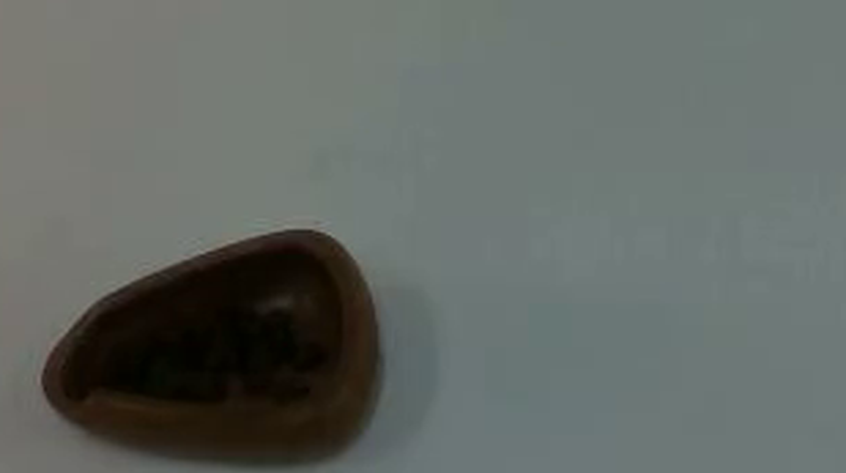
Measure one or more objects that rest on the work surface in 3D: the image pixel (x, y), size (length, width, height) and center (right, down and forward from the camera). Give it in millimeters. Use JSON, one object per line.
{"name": "brown wooden bowl", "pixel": [261, 348], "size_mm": [93, 69, 23], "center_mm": [-58, 37, 490]}

